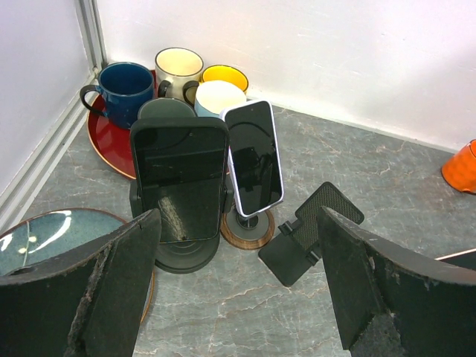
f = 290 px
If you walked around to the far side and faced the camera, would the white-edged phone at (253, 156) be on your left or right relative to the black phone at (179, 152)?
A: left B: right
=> A: left
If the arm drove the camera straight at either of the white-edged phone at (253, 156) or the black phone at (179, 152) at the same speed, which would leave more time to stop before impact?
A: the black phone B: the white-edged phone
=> B: the white-edged phone
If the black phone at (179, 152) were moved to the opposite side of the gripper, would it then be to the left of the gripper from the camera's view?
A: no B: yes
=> A: no
